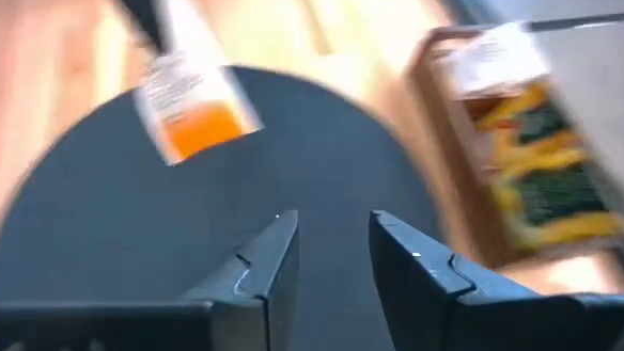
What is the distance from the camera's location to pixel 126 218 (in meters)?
0.29

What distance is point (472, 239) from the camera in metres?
0.32

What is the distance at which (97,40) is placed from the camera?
38.6 cm

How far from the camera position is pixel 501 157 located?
1.035 ft

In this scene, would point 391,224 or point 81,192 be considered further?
point 81,192

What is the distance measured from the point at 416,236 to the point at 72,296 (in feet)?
0.93

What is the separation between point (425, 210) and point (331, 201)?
0.293 ft

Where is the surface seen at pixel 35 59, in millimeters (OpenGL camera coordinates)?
(-296, 125, -365)

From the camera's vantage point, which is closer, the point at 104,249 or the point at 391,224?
the point at 391,224

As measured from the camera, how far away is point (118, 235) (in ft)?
0.94

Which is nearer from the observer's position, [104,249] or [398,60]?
[104,249]

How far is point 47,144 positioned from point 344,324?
0.31 metres

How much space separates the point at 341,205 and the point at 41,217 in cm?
25.5

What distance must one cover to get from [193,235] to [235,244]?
36 mm

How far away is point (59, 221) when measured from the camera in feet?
0.94

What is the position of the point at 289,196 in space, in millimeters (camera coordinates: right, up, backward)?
(-21, -19, -320)

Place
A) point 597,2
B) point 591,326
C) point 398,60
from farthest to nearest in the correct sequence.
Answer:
point 597,2, point 398,60, point 591,326

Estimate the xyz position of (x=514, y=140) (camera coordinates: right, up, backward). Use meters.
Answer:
(0.183, 0.032, -0.313)

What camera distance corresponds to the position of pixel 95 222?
0.950 ft

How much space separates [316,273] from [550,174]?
7.90 inches

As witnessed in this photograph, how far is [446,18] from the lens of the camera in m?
0.47

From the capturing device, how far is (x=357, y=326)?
274 mm

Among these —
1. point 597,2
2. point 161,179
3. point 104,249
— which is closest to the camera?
point 104,249
